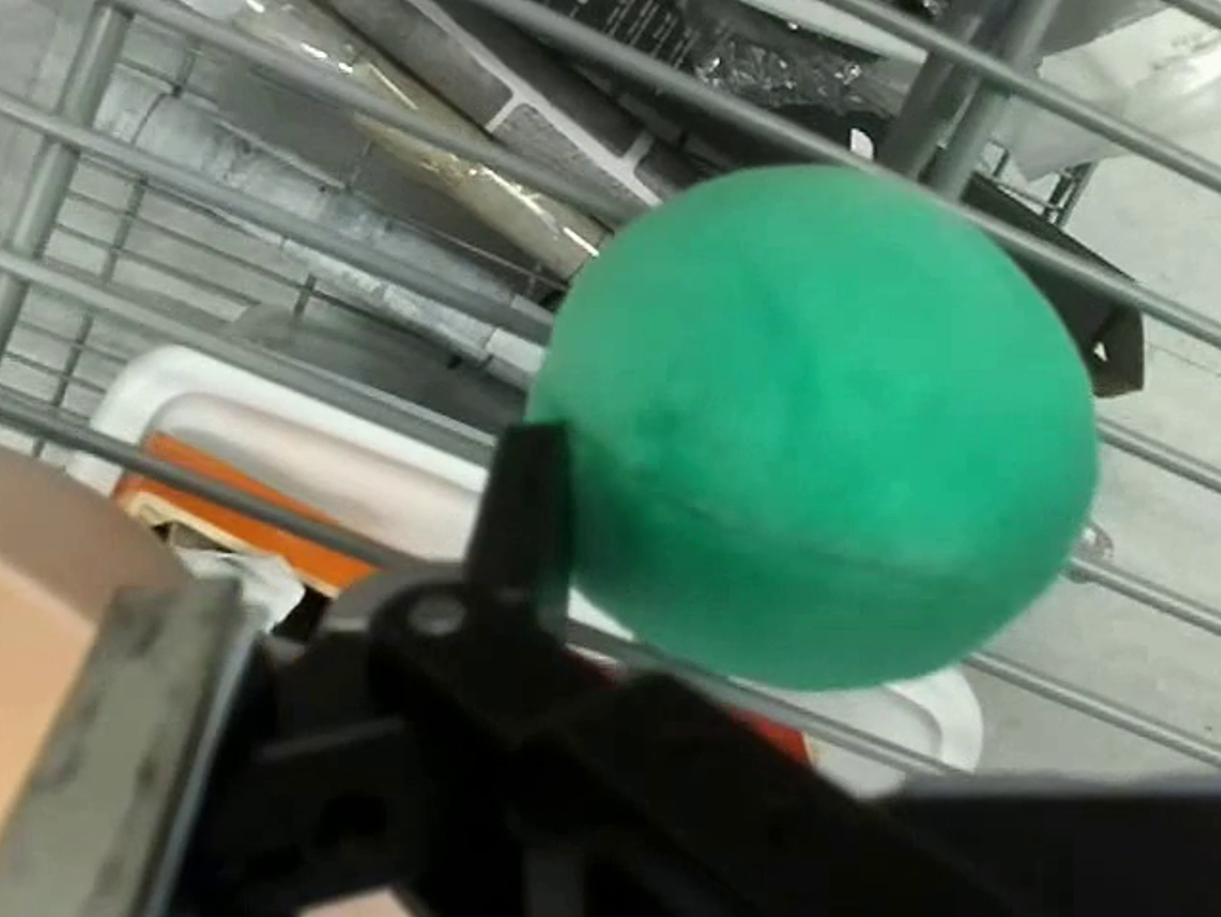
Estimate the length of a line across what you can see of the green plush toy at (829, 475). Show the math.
Real size ≈ 6.5 cm
Edge pixels: (744, 173), (887, 680)
Apparent size = √((887 − 744)² + (680 − 173)²) = 527 px
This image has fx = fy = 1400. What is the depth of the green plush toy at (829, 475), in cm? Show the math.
Distance = focal length × real size ÷ apparent size = 1400 × 6.5 ÷ 527 = 17.3 cm
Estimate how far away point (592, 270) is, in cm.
18.0
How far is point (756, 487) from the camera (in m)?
0.16
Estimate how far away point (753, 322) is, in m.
0.16
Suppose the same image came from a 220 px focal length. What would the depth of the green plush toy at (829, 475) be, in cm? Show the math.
Distance = focal length × real size ÷ apparent size = 220 × 6.5 ÷ 527 = 2.7 cm
